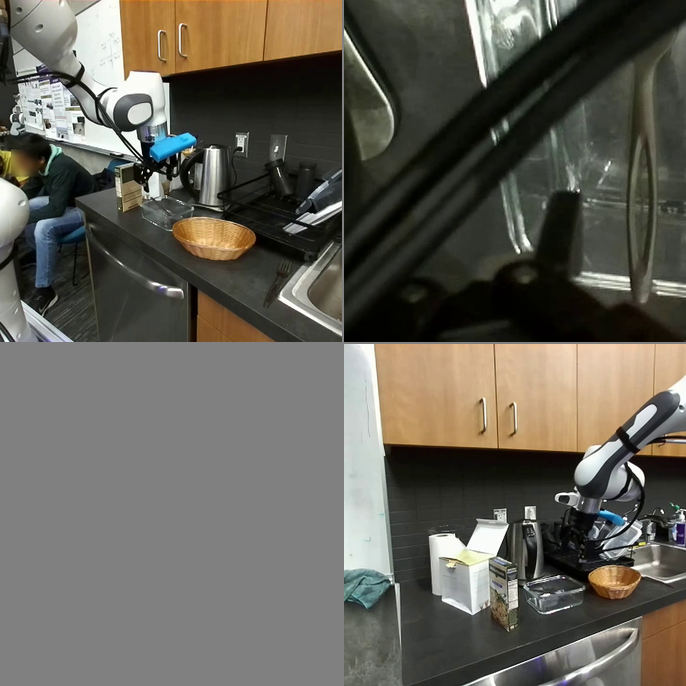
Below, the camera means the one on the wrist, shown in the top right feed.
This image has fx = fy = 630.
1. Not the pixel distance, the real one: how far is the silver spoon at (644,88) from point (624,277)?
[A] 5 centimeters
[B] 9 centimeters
B
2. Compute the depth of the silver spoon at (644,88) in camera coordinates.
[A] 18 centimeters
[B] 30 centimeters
B
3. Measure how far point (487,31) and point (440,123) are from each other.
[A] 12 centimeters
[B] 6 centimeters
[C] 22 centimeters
A
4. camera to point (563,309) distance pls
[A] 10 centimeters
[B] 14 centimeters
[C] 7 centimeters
A
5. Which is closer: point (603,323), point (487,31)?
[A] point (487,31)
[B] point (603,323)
B
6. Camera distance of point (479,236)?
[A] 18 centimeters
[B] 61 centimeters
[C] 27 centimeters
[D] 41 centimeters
D
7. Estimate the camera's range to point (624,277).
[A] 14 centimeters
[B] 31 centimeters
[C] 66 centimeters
B
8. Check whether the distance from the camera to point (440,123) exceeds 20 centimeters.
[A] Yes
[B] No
A
